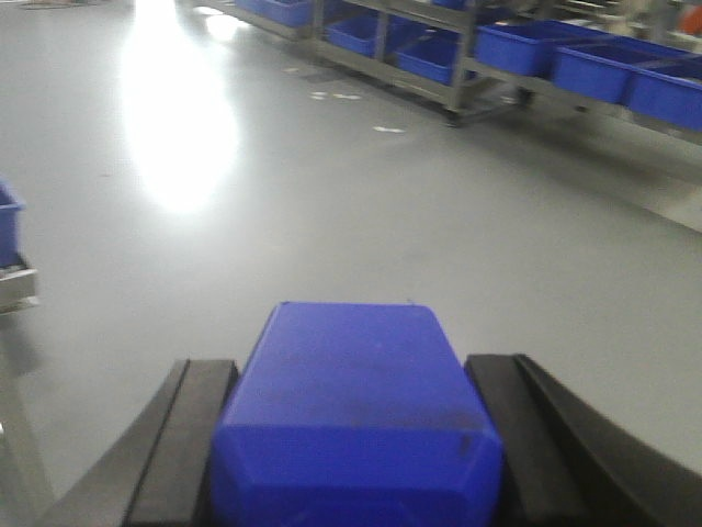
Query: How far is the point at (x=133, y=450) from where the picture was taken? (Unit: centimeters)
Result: Approx. 9.0 cm
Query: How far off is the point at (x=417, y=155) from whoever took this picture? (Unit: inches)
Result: Approx. 107.3 in
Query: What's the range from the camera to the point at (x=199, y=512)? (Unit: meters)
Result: Approx. 0.078 m
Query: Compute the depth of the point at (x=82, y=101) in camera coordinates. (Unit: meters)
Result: Approx. 3.092 m
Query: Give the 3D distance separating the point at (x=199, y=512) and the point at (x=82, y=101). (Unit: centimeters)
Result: Approx. 346.3 cm
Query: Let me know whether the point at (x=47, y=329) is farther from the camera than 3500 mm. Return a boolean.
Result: False
